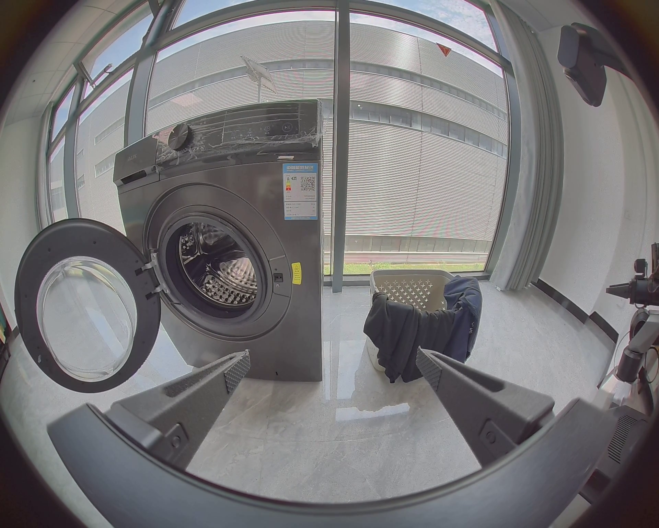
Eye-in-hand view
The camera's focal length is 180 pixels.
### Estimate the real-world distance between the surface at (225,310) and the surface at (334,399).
roughly 48.6 cm

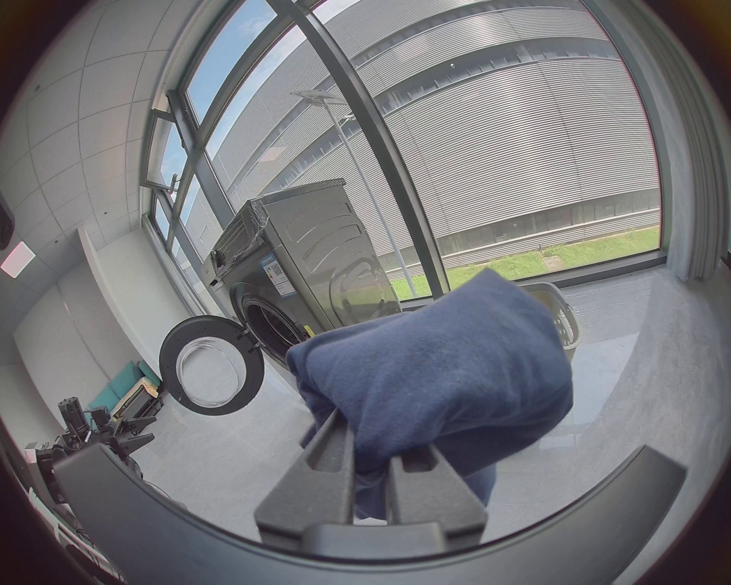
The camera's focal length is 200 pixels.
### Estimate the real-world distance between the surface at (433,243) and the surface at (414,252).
roughly 12.7 cm

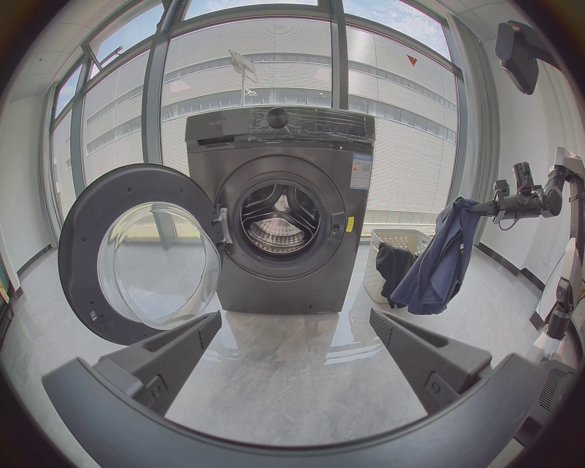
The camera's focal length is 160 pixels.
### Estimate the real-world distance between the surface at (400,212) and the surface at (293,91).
roughly 143.8 cm

